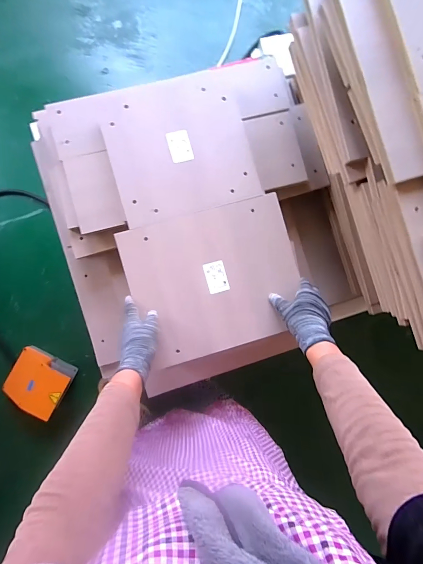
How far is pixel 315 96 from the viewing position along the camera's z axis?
58.8 cm

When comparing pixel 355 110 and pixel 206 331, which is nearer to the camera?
pixel 355 110

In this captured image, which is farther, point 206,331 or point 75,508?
point 206,331

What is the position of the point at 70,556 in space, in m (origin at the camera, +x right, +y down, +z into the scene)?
(-0.126, 0.245, 0.284)

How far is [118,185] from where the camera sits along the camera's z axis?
24.62 inches

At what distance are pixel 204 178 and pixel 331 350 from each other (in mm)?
404

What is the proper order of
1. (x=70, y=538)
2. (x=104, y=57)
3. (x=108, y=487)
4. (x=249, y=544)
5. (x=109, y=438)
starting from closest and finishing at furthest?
(x=249, y=544), (x=70, y=538), (x=108, y=487), (x=109, y=438), (x=104, y=57)

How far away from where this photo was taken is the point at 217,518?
21.9cm

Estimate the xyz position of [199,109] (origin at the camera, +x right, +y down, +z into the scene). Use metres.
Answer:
(-0.023, -0.350, 0.645)

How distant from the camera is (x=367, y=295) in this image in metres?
0.74

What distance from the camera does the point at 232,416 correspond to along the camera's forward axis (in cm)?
74.7

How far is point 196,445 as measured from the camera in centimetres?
59.7

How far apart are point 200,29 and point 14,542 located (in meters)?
1.65

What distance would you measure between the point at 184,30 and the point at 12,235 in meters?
1.09

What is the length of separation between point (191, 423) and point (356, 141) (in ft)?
2.19

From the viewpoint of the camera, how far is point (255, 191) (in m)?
0.66

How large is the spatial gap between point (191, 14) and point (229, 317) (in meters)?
1.37

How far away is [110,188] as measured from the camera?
0.64 m

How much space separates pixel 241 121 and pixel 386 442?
0.61 m

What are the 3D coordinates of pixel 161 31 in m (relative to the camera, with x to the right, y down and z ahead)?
(-0.213, -1.058, 1.342)

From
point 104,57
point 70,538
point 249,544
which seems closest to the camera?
point 249,544

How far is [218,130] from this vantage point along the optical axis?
2.125ft

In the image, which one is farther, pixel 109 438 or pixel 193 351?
pixel 193 351
